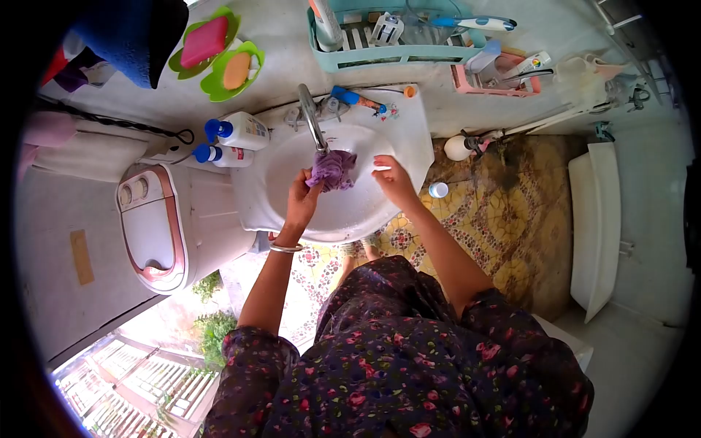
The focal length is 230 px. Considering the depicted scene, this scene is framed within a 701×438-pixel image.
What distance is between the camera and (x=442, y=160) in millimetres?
1401

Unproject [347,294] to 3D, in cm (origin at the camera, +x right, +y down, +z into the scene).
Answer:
(-4.1, 27.0, 75.7)

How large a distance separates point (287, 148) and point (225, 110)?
0.219m

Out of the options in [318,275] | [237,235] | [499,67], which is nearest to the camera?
[499,67]

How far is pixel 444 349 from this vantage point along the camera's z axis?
232mm

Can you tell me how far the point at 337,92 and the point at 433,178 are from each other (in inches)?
40.26

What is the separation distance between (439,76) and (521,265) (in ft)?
5.490

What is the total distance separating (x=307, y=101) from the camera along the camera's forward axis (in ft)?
1.119

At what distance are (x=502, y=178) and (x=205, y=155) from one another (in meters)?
1.756

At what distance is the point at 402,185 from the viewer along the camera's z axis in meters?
0.439

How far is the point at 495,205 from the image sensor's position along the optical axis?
1.444m

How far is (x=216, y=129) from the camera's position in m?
0.342

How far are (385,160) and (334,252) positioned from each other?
102.4 centimetres

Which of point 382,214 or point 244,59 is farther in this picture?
point 382,214

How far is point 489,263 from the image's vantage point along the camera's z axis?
1470 millimetres

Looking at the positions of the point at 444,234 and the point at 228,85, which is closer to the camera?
the point at 228,85

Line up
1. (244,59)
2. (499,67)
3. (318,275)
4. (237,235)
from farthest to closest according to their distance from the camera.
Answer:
(318,275), (237,235), (499,67), (244,59)

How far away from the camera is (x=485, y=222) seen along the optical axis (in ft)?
4.728

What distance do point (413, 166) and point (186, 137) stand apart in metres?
0.683

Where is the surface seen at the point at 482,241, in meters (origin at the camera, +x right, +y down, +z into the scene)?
(0.896, 0.173, 1.454)

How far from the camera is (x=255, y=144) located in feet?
1.669

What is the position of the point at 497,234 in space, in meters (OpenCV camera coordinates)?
(1.039, 0.131, 1.457)
